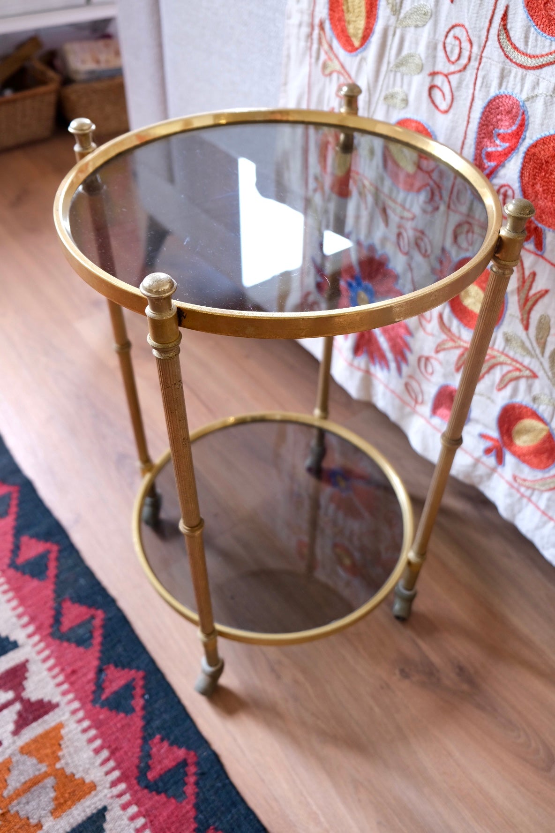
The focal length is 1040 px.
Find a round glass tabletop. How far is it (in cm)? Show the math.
Pixel: (284, 221)
Edges: (58, 211), (498, 227)
Apparent size = sqrt((498 - 58)^2 + (227 - 211)^2) = 440 px
Physical size: about 48.9 cm
Depth = focal length * physical size / apparent size = 1040 * 48.9 / 440 = 115.6 cm
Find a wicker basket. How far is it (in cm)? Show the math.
Pixel: (97, 104)
Edges: (60, 90), (126, 115)
Apparent size = sqrt((126 - 60)^2 + (115 - 90)^2) = 71 px
Physical size: about 17.6 cm
Depth = focal length * physical size / apparent size = 1040 * 17.6 / 71 = 257.8 cm
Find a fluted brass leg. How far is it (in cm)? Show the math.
Pixel: (181, 459)
Edges: (154, 272), (210, 692)
Apparent size = sqrt((210 - 154)^2 + (692 - 272)^2) = 424 px
Physical size: about 42.4 cm
Depth = focal length * physical size / apparent size = 1040 * 42.4 / 424 = 104.0 cm
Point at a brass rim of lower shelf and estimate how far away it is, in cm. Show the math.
Pixel: (297, 634)
Edges: (135, 544), (412, 519)
Apparent size = sqrt((412 - 135)^2 + (544 - 519)^2) = 278 px
Physical size: about 37.0 cm
Depth = focal length * physical size / apparent size = 1040 * 37.0 / 278 = 138.4 cm
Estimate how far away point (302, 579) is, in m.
1.419
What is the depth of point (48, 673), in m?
1.327
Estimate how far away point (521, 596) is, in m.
1.427
